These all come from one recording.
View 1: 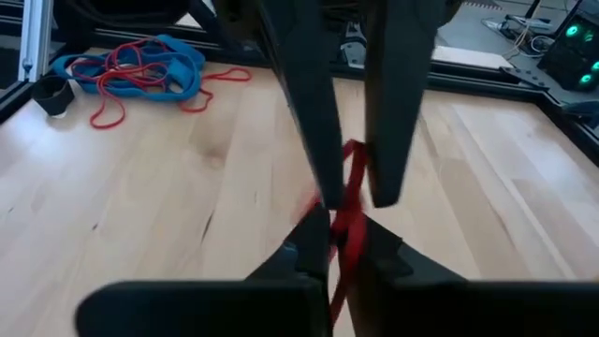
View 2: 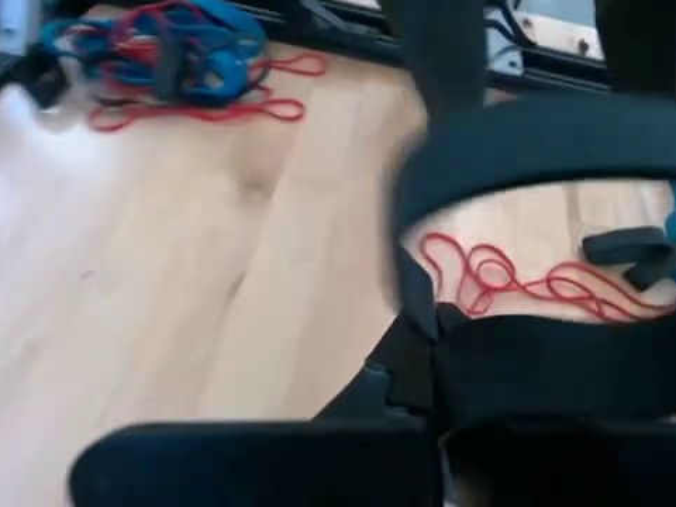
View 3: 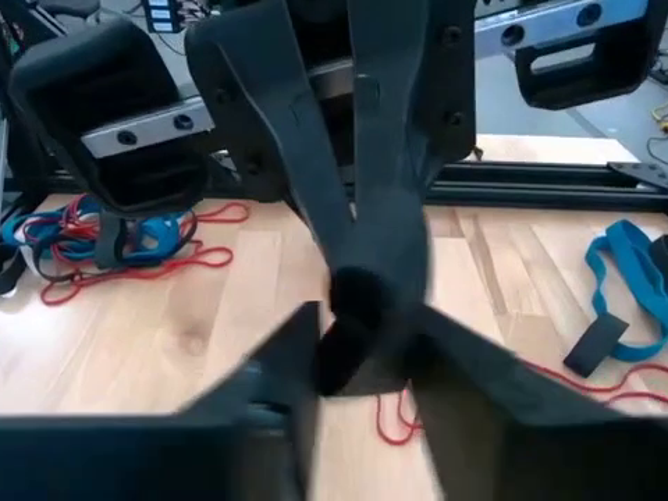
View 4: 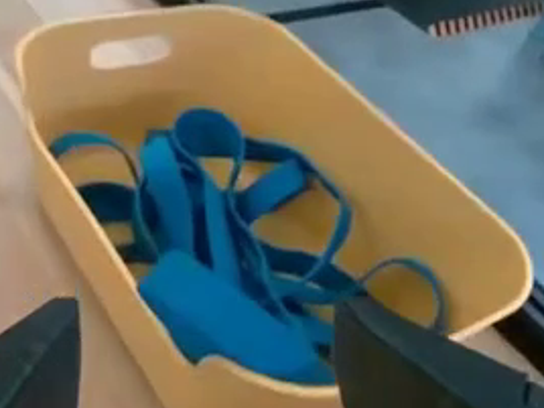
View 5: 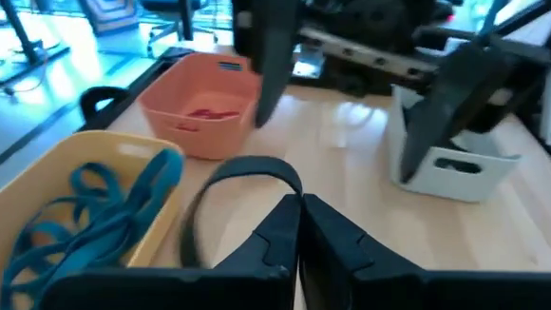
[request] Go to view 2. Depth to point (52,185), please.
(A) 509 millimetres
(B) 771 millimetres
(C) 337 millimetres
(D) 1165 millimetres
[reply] (C) 337 millimetres
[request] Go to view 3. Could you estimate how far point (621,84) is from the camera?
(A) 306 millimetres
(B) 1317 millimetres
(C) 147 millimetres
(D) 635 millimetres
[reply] (C) 147 millimetres
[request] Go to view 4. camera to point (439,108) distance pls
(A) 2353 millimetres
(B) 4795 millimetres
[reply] (A) 2353 millimetres
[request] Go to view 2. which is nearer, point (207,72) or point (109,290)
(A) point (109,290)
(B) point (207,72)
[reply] (A) point (109,290)
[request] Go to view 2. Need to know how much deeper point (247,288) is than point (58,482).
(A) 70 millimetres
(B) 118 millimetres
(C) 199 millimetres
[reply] (A) 70 millimetres
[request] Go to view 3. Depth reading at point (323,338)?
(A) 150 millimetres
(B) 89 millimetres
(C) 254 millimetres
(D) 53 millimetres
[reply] (B) 89 millimetres
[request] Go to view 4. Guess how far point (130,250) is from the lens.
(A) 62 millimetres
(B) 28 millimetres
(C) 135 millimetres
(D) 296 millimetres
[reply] (D) 296 millimetres
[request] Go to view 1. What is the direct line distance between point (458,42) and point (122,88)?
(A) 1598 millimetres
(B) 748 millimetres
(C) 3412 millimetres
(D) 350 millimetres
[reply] (C) 3412 millimetres
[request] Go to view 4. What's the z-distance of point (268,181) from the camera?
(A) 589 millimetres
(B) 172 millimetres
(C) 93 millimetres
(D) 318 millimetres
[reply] (D) 318 millimetres
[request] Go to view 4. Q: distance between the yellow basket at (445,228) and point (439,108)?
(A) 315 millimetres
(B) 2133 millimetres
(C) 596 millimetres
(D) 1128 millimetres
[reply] (B) 2133 millimetres
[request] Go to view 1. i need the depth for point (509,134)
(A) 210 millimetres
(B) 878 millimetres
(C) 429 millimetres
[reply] (C) 429 millimetres
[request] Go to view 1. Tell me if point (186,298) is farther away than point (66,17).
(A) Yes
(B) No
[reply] (B) No
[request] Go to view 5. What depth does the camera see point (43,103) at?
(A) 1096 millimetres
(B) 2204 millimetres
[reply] (B) 2204 millimetres
